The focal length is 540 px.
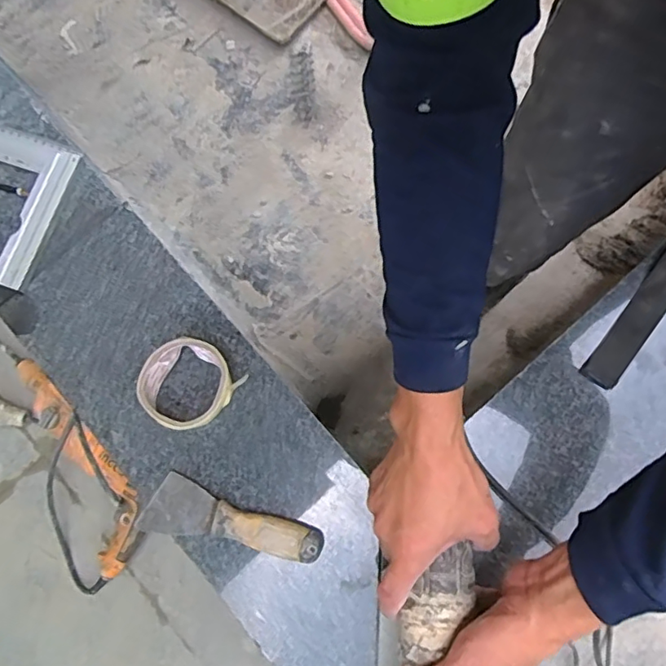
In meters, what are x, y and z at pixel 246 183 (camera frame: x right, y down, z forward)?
(-0.196, -0.340, 1.254)

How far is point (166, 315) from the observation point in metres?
0.562

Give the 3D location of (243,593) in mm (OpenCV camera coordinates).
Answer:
(-83, 242, 495)

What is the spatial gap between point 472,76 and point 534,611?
1.156ft

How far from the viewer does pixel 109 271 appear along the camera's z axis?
0.581 metres

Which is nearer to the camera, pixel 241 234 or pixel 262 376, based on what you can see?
pixel 262 376

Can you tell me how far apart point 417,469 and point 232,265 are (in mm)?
896

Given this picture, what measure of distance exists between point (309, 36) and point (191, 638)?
4.292 ft

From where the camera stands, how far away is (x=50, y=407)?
931mm

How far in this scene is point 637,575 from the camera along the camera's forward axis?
32.3 cm

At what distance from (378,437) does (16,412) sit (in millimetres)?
668

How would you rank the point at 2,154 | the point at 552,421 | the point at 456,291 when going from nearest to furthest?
the point at 456,291
the point at 552,421
the point at 2,154

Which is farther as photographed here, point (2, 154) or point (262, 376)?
point (2, 154)

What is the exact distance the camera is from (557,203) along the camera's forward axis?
0.569 m

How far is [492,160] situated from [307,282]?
84.6 centimetres

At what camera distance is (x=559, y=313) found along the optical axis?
110.6 centimetres

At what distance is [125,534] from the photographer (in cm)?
88.2

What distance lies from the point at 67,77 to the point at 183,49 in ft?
1.014

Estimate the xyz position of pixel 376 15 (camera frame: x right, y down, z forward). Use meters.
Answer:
(0.025, -0.181, 0.317)

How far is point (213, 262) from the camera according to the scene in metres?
1.211

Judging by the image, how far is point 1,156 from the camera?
60.9 centimetres

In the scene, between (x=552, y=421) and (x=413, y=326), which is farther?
(x=552, y=421)

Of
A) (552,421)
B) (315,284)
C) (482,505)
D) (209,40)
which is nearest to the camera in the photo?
(482,505)
